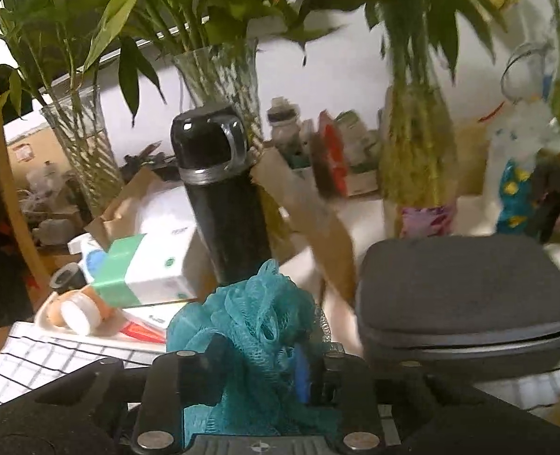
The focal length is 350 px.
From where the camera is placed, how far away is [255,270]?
32.3 cm

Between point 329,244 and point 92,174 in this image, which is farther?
point 92,174

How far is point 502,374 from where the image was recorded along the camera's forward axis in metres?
0.237

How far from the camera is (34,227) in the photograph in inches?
35.09

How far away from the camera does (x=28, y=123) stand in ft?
3.620

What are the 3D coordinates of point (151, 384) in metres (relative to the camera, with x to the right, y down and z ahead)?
(-0.030, 0.037, 0.074)

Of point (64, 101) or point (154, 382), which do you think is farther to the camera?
point (64, 101)

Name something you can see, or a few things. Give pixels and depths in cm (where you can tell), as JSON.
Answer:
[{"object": "black thermos", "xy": [225, 197], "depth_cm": 28.1}, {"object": "bamboo vases", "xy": [227, 80], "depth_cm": 35.9}, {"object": "grey zip case", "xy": [466, 300], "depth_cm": 25.4}, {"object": "teal mesh bath pouf", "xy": [253, 343]}]

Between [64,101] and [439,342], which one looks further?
[64,101]

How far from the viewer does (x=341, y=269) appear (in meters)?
0.339

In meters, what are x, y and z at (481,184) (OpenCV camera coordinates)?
(0.358, -0.082, 0.549)

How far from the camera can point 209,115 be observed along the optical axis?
0.254 meters

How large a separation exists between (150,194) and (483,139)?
0.579m

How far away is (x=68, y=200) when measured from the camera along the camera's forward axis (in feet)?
3.311

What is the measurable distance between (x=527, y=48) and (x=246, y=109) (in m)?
0.759

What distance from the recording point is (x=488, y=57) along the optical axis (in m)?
0.690

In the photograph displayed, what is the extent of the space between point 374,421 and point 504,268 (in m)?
0.281

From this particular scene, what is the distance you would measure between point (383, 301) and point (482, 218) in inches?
10.58
